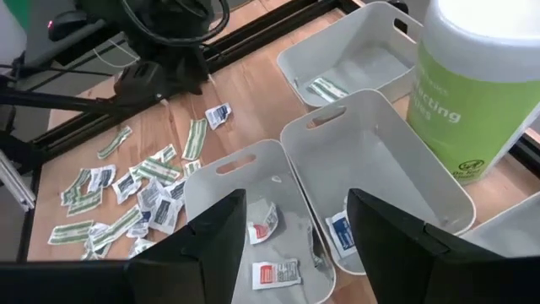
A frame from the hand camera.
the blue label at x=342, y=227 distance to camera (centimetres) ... 32.9
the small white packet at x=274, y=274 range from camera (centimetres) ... 33.6
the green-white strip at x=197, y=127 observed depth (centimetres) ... 51.0
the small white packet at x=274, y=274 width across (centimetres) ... 2.7
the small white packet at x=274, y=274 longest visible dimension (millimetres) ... 59
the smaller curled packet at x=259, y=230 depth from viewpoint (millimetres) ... 369
